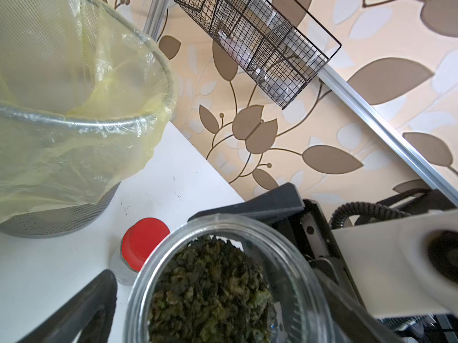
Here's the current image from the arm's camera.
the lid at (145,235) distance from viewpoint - 285 mm
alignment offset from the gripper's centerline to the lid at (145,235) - Left by 97 mm, down by 119 mm
